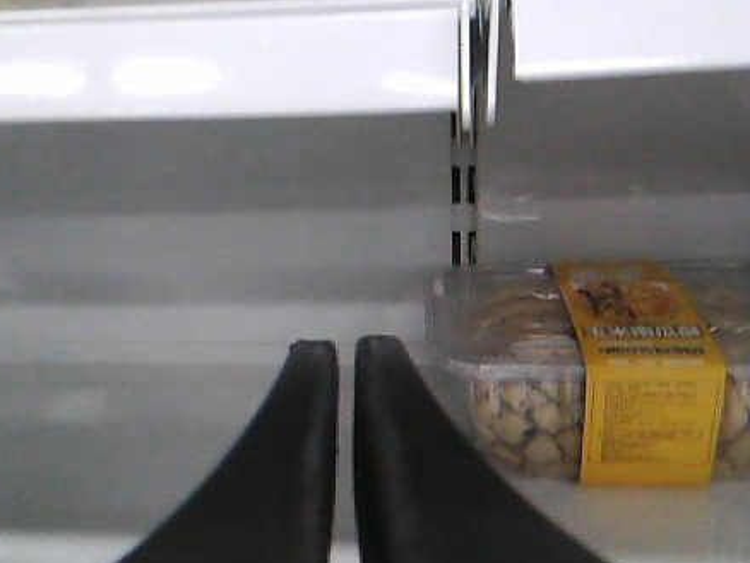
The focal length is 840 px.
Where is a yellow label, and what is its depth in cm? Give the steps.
Pixel: (617, 373)
Edges: (587, 379), (724, 361)
Apparent size = sqrt((724 - 587)^2 + (379 - 361)^2) = 138 px
Actual size ≈ 7.2 cm
Distance from the camera = focal length * actual size / apparent size = 840 * 7.2 / 138 = 43.8 cm
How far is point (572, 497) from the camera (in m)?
0.48
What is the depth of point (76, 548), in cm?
47.8
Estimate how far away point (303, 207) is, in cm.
62.4
